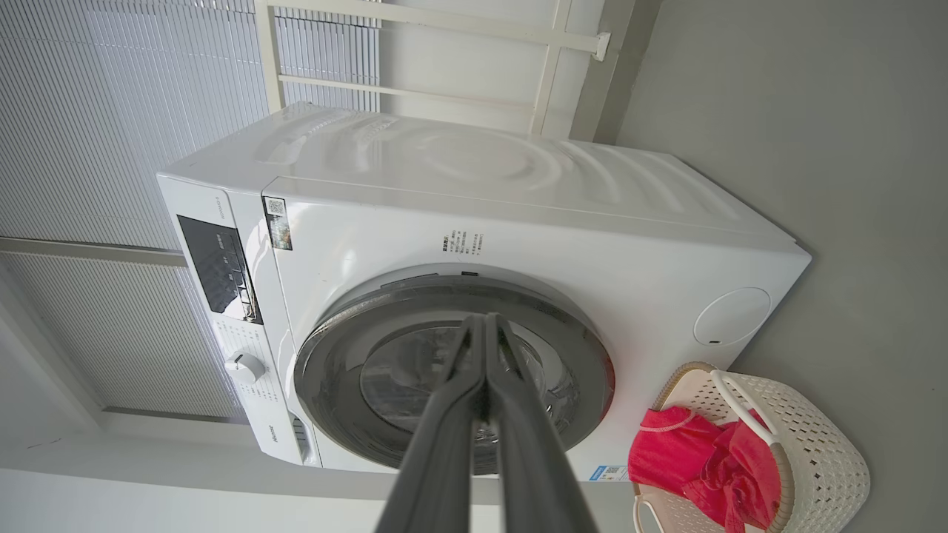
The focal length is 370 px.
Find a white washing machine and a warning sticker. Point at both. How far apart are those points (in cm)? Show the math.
White washing machine: pixel (373, 224), depth ≈ 41.3 cm
Warning sticker: pixel (462, 243), depth ≈ 42.7 cm
Gap in the image plane ≈ 10.2 cm
Depth gap = 42.7 − 41.3 = 1.4 cm
Total distance = √(gap in the image plane² + depth gap²) = √(10.2² + 1.4²) = 10.3 cm
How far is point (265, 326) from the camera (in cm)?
51.1
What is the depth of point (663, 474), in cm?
58.7
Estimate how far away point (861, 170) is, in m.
0.42
